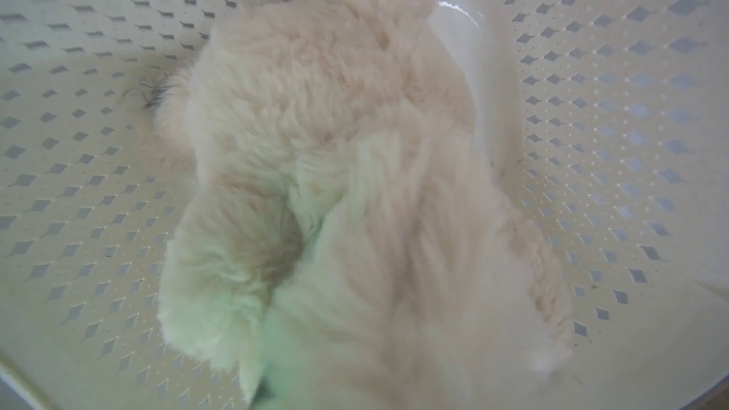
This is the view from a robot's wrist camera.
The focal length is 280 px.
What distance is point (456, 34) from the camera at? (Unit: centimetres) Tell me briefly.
That's 18.1 centimetres.
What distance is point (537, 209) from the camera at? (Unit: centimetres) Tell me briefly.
That's 19.5 centimetres.
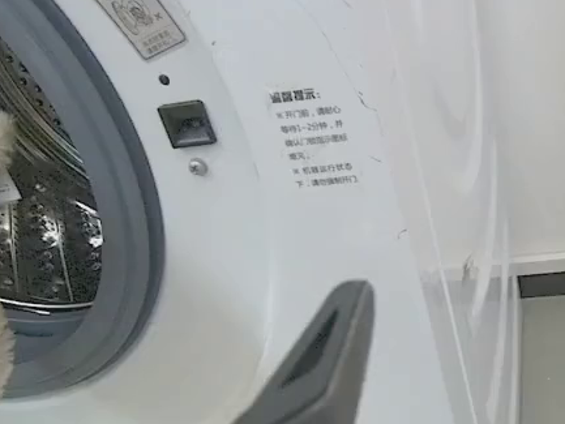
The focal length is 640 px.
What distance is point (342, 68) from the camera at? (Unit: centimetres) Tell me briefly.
That's 28.3 centimetres.
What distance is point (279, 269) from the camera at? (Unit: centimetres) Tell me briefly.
That's 34.8 centimetres.
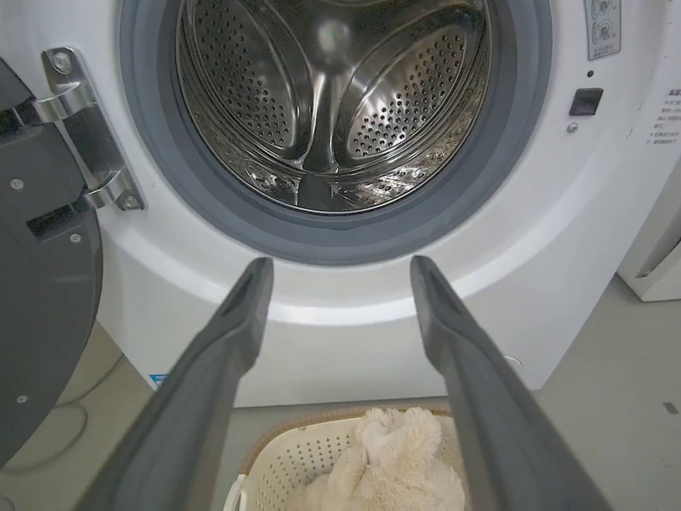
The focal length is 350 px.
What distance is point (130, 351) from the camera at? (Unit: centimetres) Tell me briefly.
That's 46.7 centimetres.
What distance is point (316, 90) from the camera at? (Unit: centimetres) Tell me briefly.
That's 63.8 centimetres.
